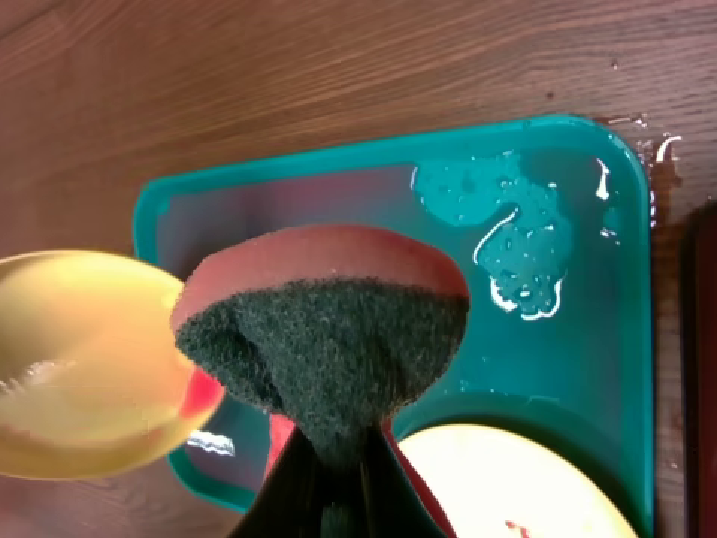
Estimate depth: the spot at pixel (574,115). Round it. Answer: 27 cm
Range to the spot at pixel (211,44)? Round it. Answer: 39 cm
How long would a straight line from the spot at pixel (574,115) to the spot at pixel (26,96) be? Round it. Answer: 59 cm
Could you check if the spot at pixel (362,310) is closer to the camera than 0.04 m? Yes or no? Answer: no
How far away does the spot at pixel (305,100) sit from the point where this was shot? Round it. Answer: 36 cm
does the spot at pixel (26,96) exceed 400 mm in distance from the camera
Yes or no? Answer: yes
